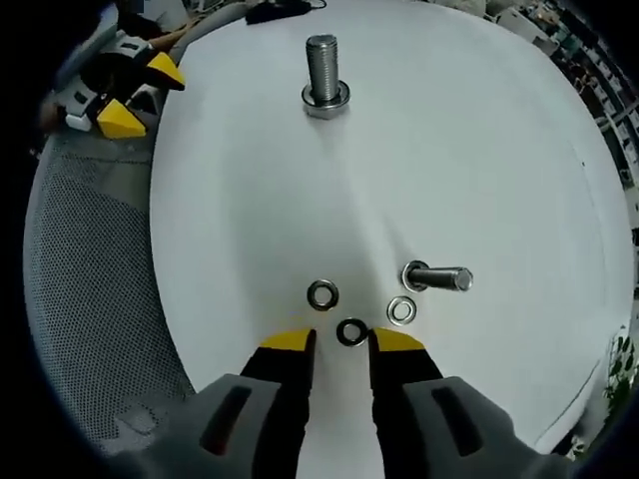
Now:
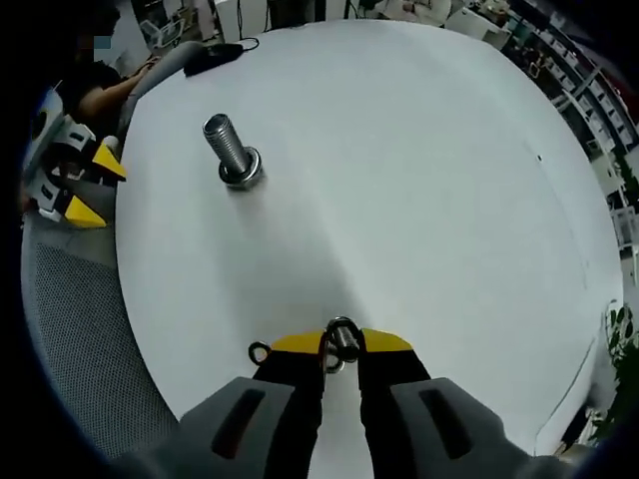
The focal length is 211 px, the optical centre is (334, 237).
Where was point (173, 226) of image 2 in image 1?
[229, 149]
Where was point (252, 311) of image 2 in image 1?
[320, 246]
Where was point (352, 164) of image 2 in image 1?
[433, 119]
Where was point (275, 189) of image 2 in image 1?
[357, 124]
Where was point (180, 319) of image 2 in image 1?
[220, 252]
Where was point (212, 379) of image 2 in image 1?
[248, 330]
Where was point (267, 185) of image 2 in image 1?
[348, 120]
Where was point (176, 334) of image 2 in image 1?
[211, 271]
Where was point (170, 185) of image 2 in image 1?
[229, 111]
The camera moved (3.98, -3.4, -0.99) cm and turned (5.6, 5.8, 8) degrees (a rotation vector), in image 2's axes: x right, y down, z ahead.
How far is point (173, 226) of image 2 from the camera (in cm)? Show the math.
In image 1: (229, 149)
Lens distortion: too large to triangulate
Depth by eye ≈ 15.1 cm
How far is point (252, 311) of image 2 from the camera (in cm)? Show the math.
In image 1: (320, 246)
Lens distortion: too large to triangulate
Depth by eye ≈ 13.8 cm
